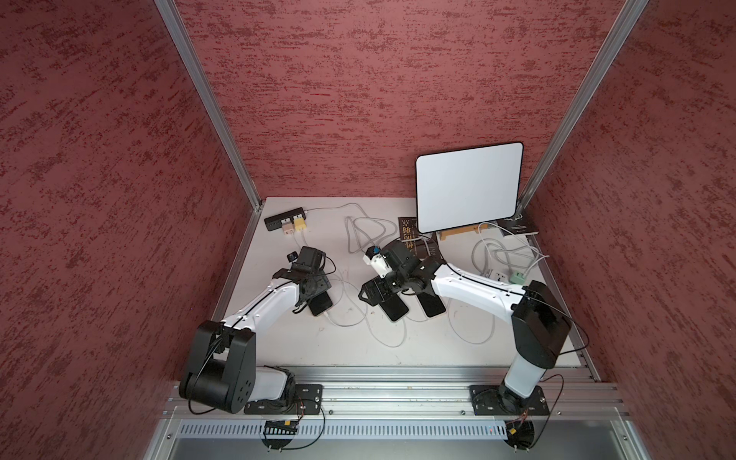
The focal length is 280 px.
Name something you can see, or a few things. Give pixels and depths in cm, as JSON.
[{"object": "wooden panel stand", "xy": [476, 228], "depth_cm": 107.7}, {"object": "black power strip", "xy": [274, 222], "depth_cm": 111.8}, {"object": "small black booklet", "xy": [521, 224], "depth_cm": 115.1}, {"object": "aluminium front rail", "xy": [359, 393], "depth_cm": 76.4}]
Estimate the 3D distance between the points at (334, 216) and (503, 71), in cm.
77.8
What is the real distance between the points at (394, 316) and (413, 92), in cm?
72.5
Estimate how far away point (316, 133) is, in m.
1.01
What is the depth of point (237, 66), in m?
0.84
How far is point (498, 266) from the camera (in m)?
1.02
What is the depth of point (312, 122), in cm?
97.2
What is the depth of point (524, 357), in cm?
50.3
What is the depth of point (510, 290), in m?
0.50
